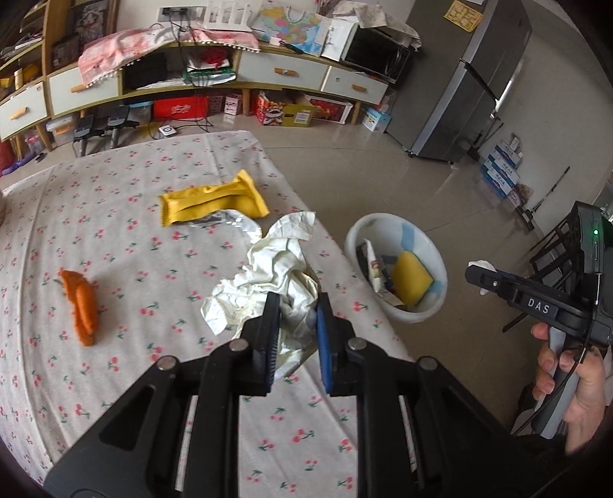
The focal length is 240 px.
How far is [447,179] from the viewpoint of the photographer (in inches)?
57.51

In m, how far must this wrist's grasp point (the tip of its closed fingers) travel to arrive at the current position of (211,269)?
0.128

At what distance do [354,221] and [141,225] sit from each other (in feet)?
2.350

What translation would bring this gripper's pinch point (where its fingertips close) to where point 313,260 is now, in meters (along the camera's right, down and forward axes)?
(0.020, -0.012, 0.142)

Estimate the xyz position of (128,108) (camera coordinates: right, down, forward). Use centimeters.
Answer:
(-74.5, -58.4, 72.0)

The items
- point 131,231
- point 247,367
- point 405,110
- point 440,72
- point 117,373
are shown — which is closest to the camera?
point 247,367

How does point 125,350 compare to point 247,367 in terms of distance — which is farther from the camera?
point 125,350

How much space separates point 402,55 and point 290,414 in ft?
5.360

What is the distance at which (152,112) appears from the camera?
858 mm

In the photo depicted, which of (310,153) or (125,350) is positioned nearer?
(125,350)

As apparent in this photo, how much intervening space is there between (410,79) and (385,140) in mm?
511

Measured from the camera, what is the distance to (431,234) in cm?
94.3

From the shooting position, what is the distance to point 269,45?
33.22 inches

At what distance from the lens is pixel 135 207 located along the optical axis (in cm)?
24.1

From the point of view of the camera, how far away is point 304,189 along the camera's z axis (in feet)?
2.811

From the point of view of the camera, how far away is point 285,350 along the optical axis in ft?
0.348

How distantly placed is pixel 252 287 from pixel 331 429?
0.158m

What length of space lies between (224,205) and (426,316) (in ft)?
0.994

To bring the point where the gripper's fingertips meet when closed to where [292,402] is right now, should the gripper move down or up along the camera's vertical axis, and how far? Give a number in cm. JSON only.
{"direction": "down", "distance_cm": 10.4}

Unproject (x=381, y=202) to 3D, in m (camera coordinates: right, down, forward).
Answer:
(0.362, -0.165, 0.959)

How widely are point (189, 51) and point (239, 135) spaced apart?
87.4cm

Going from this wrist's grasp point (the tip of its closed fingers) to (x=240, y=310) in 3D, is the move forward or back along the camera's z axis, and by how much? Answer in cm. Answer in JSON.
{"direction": "back", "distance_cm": 2.2}

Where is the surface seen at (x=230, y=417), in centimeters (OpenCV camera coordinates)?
(-1.6, 4.3, 4.4)

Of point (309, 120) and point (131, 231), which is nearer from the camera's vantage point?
point (131, 231)

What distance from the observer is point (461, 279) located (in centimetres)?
82.4

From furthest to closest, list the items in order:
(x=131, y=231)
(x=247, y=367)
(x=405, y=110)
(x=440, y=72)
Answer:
(x=405, y=110) > (x=440, y=72) > (x=131, y=231) > (x=247, y=367)

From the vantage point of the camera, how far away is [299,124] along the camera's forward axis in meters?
1.169
